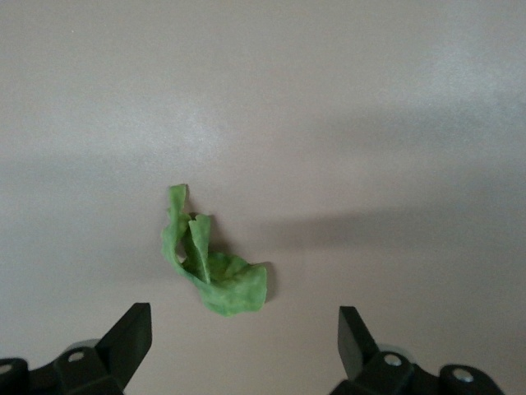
Is the separation between the green lettuce leaf near <231, 284> and the tool tip below 4 centimeters? (Y/N)

N

